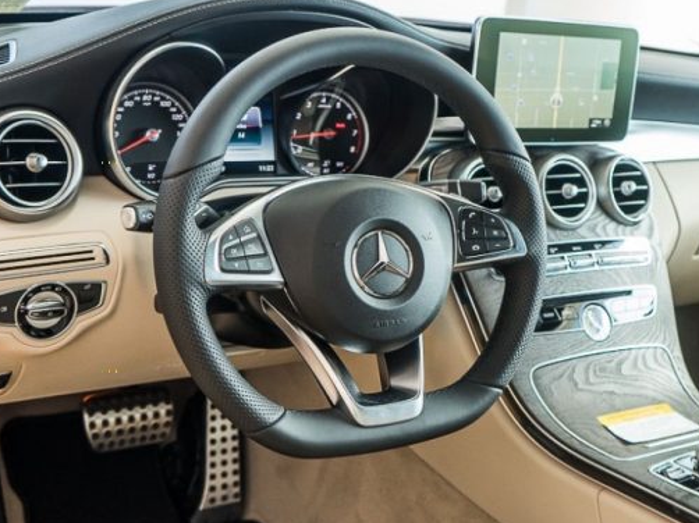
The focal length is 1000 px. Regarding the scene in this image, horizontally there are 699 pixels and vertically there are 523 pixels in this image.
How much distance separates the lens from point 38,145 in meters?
1.31

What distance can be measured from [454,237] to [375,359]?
0.44 meters

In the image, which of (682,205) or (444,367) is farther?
(682,205)

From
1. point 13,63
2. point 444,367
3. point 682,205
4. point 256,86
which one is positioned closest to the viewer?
point 256,86

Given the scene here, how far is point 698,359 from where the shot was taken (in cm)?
244

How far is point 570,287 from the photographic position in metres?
1.64

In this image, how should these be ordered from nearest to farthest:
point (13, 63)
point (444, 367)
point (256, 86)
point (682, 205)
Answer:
point (256, 86) < point (13, 63) < point (444, 367) < point (682, 205)

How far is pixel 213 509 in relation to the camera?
1.99 meters

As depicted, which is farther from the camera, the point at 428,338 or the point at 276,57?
the point at 428,338

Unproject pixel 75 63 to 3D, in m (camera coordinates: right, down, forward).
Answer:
(-0.35, -0.25, 1.29)

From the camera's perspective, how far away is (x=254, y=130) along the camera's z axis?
1480 mm

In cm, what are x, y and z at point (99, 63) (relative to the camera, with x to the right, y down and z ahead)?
(-32, -26, 131)

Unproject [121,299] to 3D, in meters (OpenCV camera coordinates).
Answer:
(-0.32, 0.05, 1.41)

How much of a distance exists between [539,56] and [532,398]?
57cm

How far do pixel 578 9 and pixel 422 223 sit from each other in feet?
10.3

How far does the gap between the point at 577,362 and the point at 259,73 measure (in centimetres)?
77

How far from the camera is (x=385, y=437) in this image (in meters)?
1.10

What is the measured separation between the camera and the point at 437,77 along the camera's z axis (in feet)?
3.89

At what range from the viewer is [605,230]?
173cm

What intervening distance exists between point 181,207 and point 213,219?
0.15 m

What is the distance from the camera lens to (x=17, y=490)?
1898mm

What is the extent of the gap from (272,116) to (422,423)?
57 cm
